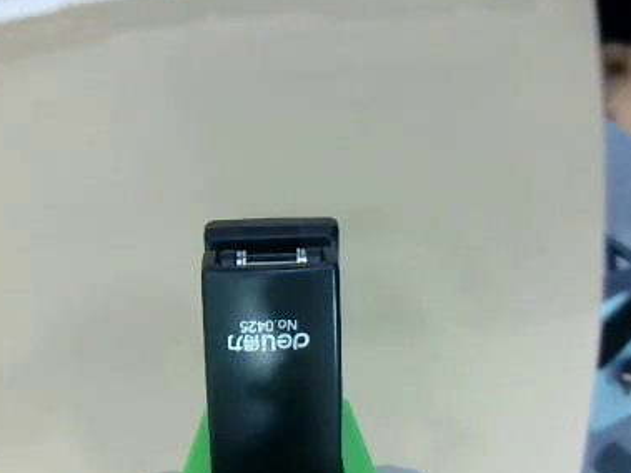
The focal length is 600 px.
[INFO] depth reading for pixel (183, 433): 40.9 cm
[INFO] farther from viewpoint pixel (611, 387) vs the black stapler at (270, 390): Pixel (611, 387)
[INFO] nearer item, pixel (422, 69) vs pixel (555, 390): Pixel (422, 69)
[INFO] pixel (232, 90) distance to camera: 36.7 cm
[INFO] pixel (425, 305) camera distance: 41.3 cm
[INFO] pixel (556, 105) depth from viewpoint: 39.7 cm
